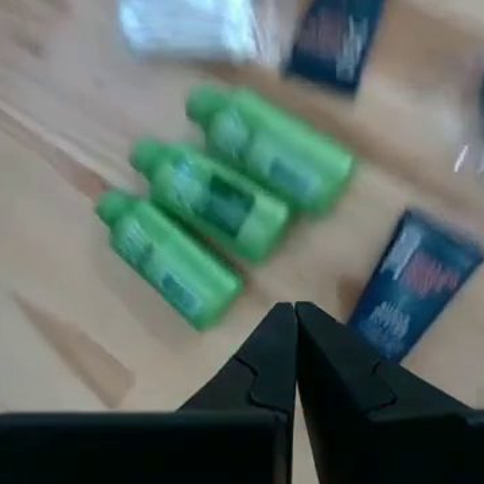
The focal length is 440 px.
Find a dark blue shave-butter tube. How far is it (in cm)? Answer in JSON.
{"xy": [430, 261], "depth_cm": 21.5}
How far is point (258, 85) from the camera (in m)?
0.251
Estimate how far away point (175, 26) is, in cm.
25.1
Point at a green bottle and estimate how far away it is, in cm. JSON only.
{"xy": [198, 284], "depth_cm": 23.5}
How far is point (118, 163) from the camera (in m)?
0.277
